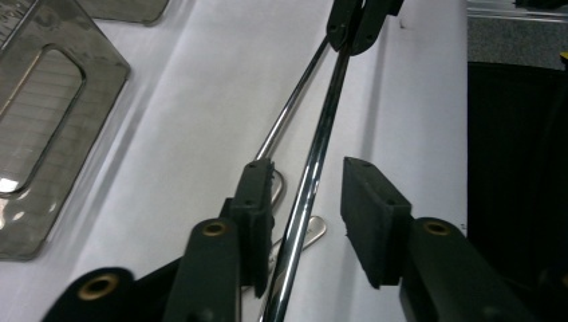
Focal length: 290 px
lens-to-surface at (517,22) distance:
96.8 centimetres
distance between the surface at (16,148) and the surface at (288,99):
15.6 centimetres
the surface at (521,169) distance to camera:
22.2 centimetres
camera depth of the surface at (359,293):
15.3 centimetres
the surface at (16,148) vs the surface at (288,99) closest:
the surface at (16,148)
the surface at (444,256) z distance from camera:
6.1 centimetres
